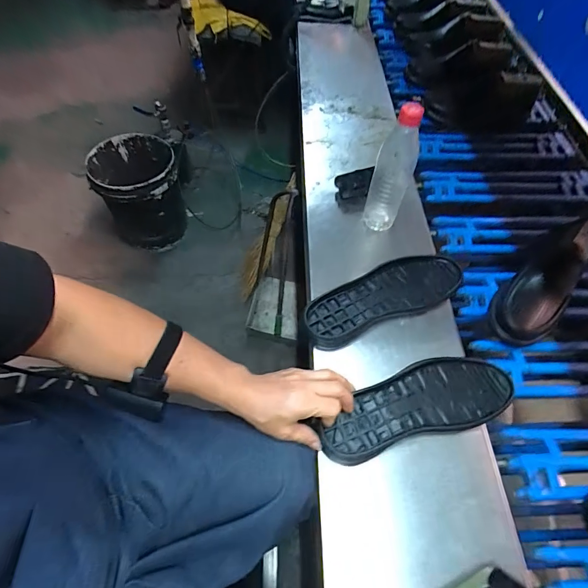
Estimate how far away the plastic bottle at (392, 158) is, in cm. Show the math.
Edge pixels: (412, 101), (378, 231)
Physical size ≈ 22.3 cm
Size in pixels = sqrt((412 - 378)^2 + (231 - 101)^2) = 134 px
Focal length ≈ 360 px
Distance = focal length * physical size / size in pixels = 360 * 22.3 / 134 = 59.9 cm
